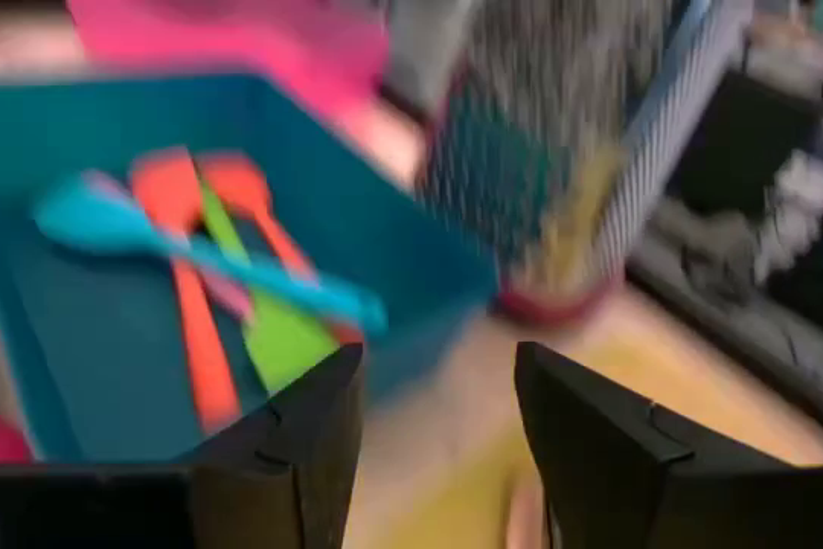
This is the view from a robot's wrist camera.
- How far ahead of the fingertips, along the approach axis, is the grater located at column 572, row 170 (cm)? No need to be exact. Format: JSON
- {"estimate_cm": 15}
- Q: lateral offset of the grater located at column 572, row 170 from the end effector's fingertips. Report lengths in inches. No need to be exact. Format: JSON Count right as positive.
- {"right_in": 3}
